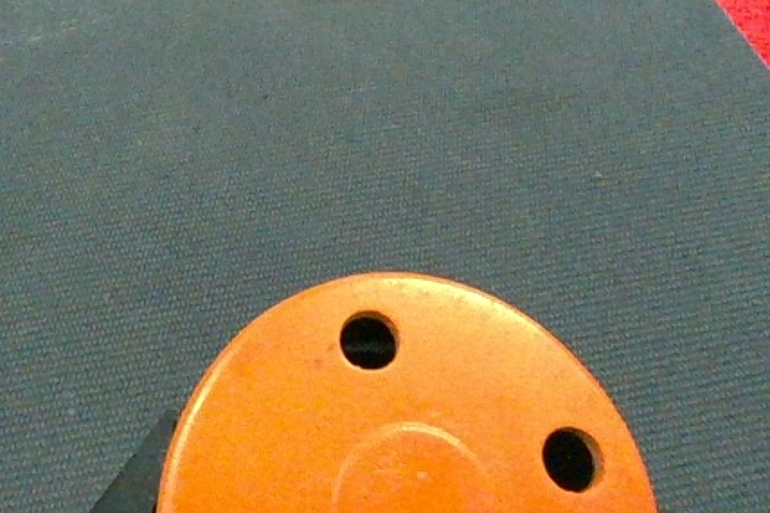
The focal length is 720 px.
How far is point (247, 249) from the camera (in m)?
0.228
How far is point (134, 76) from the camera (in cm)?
27.4
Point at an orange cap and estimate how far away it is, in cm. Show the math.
Pixel: (400, 467)
Edge pixels: (168, 459), (641, 459)
Apparent size = 641 - 168 = 473 px
True size ~ 4.5 cm
Distance from the camera = focal length * true size / apparent size = 720 * 4.5 / 473 = 6.8 cm
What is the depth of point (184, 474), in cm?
6.7
